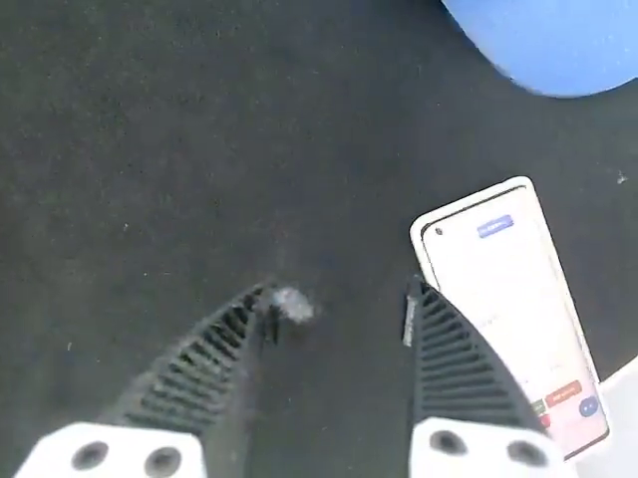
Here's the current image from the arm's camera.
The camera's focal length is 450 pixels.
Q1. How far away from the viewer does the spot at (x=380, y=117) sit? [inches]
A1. About 9.6 in

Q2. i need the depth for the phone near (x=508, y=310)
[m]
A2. About 0.255 m

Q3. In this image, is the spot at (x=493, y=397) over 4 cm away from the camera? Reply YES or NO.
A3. YES

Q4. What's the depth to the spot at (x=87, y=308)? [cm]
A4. About 21.6 cm

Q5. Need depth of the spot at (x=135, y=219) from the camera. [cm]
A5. About 22.0 cm

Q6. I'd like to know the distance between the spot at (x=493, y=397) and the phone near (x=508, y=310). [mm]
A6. About 184 mm

